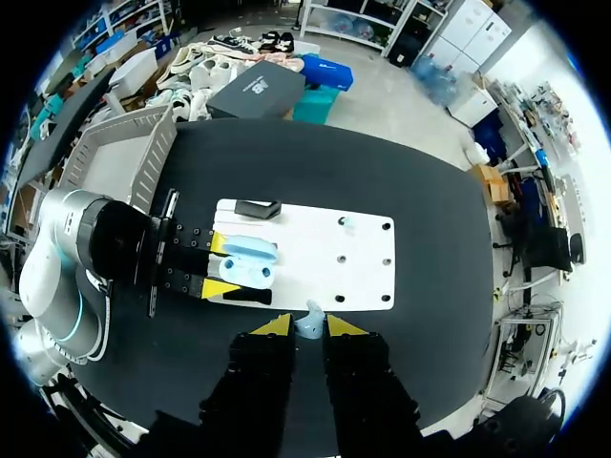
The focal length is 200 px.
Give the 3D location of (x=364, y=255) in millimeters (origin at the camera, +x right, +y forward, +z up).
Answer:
(87, 314, -25)

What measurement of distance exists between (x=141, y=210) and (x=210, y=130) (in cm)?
20.5

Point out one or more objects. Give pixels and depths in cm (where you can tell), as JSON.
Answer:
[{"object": "board", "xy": [316, 257], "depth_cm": 30.1}, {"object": "small pale blue earbud", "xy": [310, 329]}, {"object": "grey box", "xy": [124, 143]}, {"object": "case", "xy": [247, 259], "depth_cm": 16.8}]

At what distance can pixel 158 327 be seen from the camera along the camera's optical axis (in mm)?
241

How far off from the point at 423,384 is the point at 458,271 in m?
0.259

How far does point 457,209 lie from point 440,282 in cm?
19.3

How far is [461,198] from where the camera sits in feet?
1.312

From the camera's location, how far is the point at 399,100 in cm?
155.8

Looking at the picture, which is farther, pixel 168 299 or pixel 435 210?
pixel 435 210

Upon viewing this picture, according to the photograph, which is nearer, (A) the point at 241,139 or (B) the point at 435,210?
(A) the point at 241,139

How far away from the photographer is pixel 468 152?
155.7cm

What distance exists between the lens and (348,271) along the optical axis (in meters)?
0.304

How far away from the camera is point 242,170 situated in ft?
1.047

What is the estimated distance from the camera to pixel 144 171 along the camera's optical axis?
0.234 m

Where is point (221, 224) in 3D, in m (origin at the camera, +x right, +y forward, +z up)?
(-0.134, 0.287, 0.023)

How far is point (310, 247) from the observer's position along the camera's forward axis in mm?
302

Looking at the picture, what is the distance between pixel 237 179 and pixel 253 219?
8.2cm

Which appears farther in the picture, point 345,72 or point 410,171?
point 345,72
